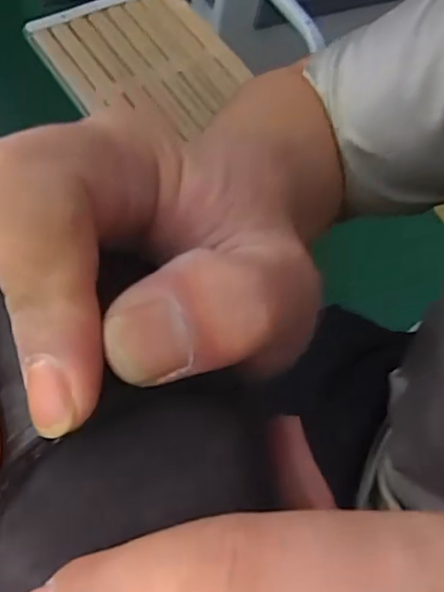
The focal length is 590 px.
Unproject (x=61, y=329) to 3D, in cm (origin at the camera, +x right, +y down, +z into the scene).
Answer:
(-3.0, 0.7, 10.9)

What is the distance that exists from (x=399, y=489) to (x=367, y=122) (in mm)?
236

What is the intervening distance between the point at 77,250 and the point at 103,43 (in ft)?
3.333

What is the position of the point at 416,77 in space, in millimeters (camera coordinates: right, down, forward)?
(90, -100, 331)

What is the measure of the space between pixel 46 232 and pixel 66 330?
0.059 ft

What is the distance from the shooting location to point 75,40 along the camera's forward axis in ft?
3.378

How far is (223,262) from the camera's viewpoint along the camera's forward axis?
4.96 inches

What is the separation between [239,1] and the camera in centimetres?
145.3

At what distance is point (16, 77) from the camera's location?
1639mm

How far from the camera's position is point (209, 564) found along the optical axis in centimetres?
9.2

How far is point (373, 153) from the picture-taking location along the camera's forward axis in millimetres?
350

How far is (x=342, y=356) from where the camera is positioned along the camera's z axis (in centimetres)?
56.4

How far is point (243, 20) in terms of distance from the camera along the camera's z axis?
1498mm

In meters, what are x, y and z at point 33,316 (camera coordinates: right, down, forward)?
(-0.036, 0.004, 0.109)

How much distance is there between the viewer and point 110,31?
3.442 feet
